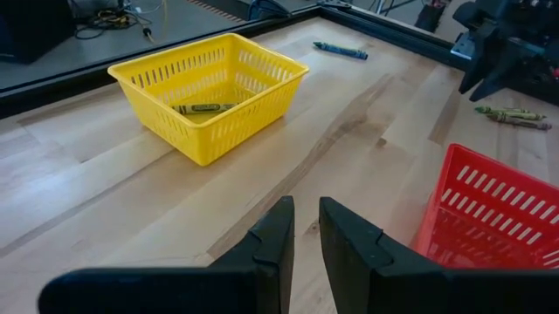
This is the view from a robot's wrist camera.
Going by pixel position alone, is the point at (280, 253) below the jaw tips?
yes
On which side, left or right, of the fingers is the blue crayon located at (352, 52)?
right
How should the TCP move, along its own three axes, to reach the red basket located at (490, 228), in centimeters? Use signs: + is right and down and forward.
16.5, 7.9, 10.6
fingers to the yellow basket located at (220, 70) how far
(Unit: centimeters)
26.6
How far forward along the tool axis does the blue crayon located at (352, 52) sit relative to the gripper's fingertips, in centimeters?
41.3
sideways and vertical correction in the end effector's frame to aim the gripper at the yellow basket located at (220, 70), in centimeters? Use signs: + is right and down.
-8.3, -4.1
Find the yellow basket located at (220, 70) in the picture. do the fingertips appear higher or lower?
lower
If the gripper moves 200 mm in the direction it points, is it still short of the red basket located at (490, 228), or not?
no
